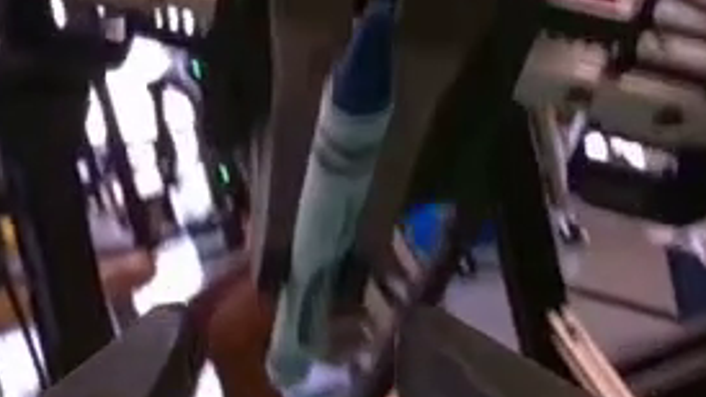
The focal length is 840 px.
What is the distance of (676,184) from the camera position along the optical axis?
0.245 metres

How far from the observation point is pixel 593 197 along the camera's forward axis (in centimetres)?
25.4

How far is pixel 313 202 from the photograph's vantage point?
0.164 meters

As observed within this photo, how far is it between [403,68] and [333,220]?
0.163ft

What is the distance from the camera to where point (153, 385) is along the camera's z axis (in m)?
0.079

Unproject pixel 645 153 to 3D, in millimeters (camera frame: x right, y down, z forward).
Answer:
(80, -13, 251)

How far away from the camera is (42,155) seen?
50.8 cm

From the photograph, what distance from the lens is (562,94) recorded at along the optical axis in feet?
0.781

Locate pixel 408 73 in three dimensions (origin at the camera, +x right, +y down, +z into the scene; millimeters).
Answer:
(12, -29, 197)

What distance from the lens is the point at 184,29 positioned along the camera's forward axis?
237 millimetres

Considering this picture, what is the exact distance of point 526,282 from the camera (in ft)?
2.192

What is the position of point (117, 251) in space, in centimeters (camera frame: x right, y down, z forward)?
(-49.9, 11.2, 170.8)

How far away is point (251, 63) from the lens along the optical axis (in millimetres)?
210
